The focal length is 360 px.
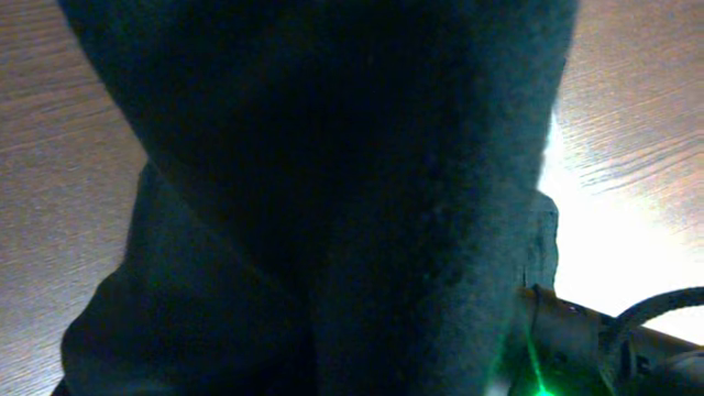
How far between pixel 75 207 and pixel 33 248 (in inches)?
1.26

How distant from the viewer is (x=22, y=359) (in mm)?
210

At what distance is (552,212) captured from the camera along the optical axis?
11.08 inches

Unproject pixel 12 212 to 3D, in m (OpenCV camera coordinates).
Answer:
(-0.185, 0.008, 0.192)

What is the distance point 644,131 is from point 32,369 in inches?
18.92

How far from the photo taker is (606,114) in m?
0.289

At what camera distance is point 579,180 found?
0.297m

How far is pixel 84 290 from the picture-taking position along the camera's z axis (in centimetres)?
21.1

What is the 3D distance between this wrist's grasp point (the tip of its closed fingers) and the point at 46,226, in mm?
200

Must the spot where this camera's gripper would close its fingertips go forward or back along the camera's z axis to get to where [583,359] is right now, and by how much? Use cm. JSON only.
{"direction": "back", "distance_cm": 2.2}

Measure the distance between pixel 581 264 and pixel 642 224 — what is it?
7.5cm

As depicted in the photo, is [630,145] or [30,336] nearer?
[30,336]

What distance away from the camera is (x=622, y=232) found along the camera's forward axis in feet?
1.070

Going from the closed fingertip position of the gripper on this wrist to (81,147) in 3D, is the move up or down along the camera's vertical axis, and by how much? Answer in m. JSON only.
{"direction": "up", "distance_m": 0.062}

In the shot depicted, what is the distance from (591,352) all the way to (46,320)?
27.1cm

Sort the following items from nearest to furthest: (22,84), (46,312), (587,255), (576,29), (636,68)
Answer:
(22,84) < (46,312) < (576,29) < (636,68) < (587,255)

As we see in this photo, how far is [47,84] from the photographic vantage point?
18.3 centimetres

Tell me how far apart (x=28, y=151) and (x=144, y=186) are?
0.057 metres

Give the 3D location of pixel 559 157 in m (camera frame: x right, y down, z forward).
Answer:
(0.165, -0.033, 0.286)

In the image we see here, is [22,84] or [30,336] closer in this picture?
[22,84]

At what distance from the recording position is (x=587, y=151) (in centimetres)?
29.3

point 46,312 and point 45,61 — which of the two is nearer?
point 45,61

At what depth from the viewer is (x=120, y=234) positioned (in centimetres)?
20.9

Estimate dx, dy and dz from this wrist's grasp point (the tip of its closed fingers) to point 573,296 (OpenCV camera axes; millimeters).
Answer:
(204, 57, 233)

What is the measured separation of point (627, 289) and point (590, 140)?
0.549 feet

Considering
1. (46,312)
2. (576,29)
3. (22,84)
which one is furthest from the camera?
(576,29)

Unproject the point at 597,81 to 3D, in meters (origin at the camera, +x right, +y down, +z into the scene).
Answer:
(0.193, -0.093, 0.279)
